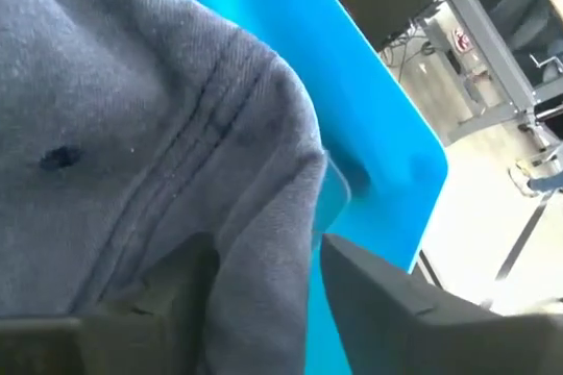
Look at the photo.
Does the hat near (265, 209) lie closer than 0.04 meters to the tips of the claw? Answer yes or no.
Yes
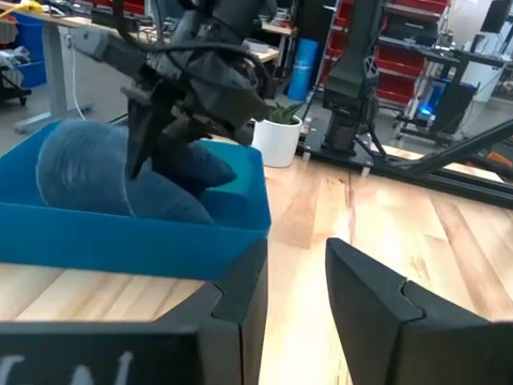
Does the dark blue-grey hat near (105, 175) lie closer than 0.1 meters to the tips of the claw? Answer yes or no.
No
